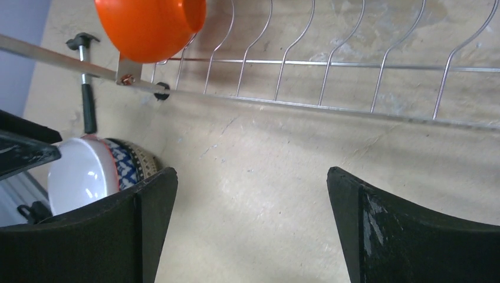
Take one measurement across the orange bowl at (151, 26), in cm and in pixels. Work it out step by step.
Physical span ~ 7.5 cm
Edge pixels: (105, 31), (197, 31)
Apparent span = 197 - 105 = 92 px
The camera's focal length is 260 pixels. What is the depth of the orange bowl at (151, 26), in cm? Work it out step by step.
Distance from the camera = focal length * physical span / apparent span = 260 * 7.5 / 92 = 21.2 cm
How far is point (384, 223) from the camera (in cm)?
8.6
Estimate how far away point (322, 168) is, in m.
0.246
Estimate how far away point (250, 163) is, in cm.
28.1
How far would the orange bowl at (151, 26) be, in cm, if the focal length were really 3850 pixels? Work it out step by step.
Distance from the camera = focal length * physical span / apparent span = 3850 * 7.5 / 92 = 313.9 cm
